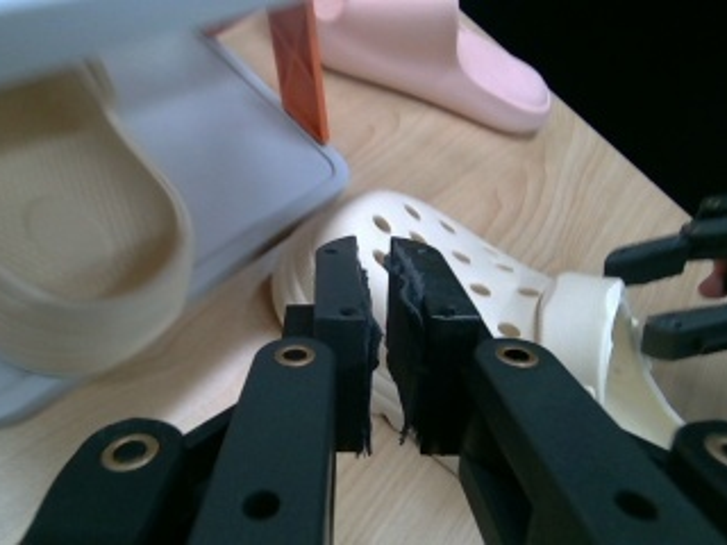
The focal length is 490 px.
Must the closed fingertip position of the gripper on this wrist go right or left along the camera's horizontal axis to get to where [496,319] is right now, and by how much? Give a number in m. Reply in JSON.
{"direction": "right", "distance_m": 0.054}

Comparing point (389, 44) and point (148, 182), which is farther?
point (389, 44)

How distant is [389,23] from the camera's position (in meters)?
0.354

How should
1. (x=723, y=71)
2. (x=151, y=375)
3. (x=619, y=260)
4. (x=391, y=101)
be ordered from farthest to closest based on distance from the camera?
(x=723, y=71), (x=391, y=101), (x=619, y=260), (x=151, y=375)

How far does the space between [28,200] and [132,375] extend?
8.3 cm

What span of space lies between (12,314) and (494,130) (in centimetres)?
39.2

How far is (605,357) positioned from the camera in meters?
0.196

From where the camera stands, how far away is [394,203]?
24.4 cm

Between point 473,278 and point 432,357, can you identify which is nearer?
point 432,357

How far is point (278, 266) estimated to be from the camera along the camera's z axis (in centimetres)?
24.8

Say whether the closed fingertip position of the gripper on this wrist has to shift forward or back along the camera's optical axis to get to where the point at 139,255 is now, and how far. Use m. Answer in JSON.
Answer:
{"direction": "forward", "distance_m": 0.078}

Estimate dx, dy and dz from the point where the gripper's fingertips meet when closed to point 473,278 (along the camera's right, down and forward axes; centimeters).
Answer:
(4.8, 0.1, 11.4)

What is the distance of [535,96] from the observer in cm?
43.6

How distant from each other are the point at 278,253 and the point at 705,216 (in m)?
0.227

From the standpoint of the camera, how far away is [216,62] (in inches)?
12.47

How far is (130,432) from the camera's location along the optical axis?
0.058m

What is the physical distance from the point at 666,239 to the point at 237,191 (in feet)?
0.742

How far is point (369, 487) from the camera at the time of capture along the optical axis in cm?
22.9

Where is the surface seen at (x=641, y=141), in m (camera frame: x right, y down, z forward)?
(0.333, -0.157, 0.617)

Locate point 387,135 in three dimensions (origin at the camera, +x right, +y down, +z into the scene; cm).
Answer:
(1.7, -10.3, 37.1)

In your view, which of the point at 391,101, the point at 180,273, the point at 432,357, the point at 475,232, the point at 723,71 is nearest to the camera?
the point at 432,357

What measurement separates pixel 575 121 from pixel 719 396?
0.284m

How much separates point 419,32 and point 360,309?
33.7cm

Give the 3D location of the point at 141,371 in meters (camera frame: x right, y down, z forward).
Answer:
(-0.098, 0.044, 0.210)

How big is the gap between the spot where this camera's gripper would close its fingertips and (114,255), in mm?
125

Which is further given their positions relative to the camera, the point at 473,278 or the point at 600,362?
the point at 473,278

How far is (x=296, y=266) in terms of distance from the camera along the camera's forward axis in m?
0.236
